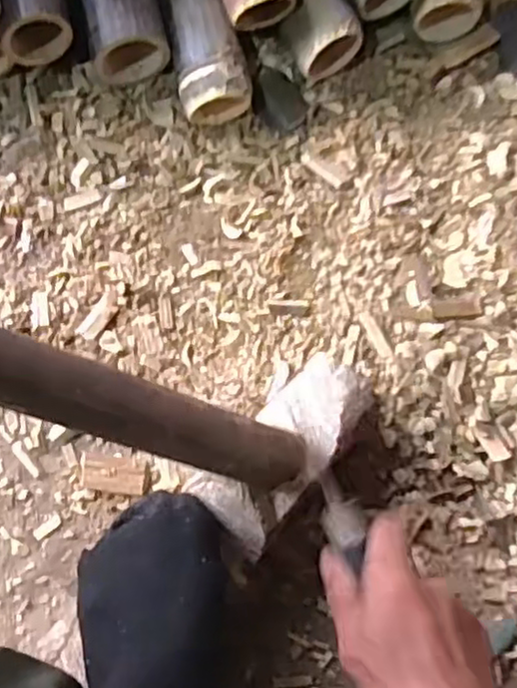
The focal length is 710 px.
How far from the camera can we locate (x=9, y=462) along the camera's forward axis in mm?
579

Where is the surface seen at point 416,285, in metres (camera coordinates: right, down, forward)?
(0.130, -0.049, 0.651)

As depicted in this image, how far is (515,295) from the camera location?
66.0 cm

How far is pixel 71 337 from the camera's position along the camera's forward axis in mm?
607

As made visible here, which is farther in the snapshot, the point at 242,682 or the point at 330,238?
the point at 330,238

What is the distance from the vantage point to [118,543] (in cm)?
51.3

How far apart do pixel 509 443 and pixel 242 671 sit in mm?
288

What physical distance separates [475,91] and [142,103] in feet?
0.98

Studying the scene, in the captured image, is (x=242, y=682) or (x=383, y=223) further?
(x=383, y=223)

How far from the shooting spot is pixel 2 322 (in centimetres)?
59.7

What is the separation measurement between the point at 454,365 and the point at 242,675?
31.1 centimetres

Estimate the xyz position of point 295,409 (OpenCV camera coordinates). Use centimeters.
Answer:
(2.5, 5.2, 56.5)

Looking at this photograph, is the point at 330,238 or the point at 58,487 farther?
the point at 330,238

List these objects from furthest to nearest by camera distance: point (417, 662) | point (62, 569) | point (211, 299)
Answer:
1. point (211, 299)
2. point (62, 569)
3. point (417, 662)

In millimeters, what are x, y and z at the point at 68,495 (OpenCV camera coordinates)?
(-163, 130, 583)

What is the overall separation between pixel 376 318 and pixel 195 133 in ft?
0.76

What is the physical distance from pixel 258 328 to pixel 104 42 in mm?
275

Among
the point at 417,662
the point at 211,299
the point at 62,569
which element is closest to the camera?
the point at 417,662

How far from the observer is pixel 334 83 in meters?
0.67

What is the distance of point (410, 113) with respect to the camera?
686mm

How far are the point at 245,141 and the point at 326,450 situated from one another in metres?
0.29

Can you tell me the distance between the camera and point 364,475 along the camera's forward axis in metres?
0.60

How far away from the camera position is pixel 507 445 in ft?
2.07
